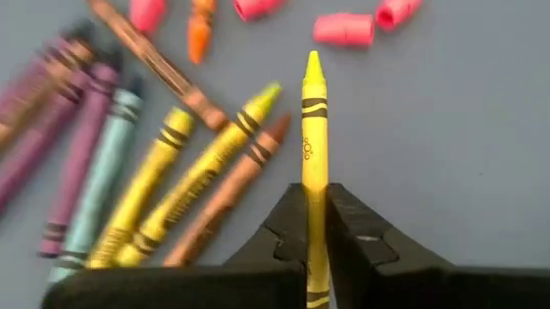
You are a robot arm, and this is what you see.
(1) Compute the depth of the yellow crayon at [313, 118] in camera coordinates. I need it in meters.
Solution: 0.105
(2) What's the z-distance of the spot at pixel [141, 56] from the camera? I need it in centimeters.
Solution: 14.1
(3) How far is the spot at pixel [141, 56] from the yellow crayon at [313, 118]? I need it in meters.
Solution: 0.083
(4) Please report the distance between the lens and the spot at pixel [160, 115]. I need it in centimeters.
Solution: 14.2
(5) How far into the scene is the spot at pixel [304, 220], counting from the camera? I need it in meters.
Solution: 0.078
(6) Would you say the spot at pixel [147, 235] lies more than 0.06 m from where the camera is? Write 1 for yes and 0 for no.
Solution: 1
